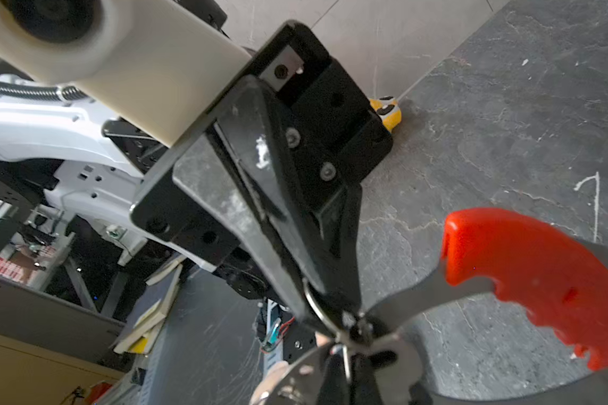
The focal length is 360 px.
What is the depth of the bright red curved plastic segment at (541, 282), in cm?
10.3
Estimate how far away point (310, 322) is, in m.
0.09
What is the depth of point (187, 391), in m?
0.60
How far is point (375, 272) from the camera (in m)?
0.46
